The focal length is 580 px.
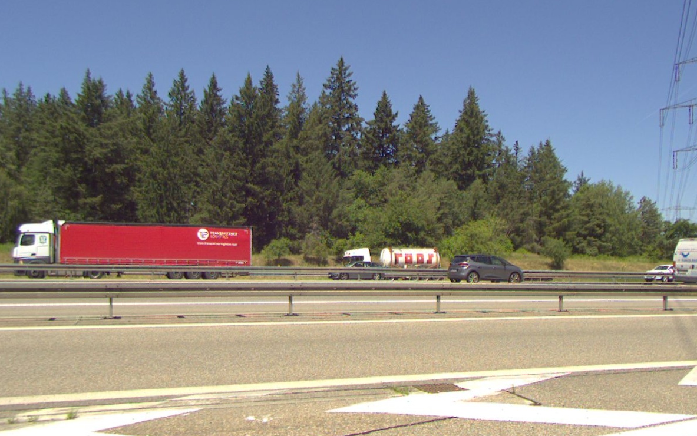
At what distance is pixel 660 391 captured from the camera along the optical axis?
6150mm

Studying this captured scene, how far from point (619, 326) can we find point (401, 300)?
6984 mm

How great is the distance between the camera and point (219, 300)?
53.4ft

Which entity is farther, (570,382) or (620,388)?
(570,382)

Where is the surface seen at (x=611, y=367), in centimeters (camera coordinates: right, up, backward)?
(334, -184, -751)

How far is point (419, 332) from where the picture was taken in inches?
395

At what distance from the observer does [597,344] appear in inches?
368

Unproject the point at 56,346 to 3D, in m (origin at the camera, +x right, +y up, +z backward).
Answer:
(-4.08, -1.72, -7.82)

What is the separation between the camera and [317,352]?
25.9 feet

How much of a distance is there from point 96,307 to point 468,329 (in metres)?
8.84

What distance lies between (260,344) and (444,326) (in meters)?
4.20

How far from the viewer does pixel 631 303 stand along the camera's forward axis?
1854 cm

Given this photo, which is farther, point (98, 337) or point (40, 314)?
point (40, 314)

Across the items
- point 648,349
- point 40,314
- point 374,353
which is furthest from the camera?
point 40,314

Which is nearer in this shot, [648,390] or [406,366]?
[648,390]

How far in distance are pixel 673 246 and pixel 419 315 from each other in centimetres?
2526

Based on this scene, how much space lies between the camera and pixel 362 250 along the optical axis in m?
66.0

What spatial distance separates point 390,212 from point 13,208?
5175cm

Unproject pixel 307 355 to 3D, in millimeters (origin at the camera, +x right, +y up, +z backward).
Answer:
(-559, -1779, -7685)

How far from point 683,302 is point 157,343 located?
17780mm

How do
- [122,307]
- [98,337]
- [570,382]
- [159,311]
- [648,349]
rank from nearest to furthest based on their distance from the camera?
[570,382], [98,337], [648,349], [159,311], [122,307]

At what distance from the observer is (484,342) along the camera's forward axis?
30.3 ft

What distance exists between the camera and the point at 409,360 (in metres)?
7.48
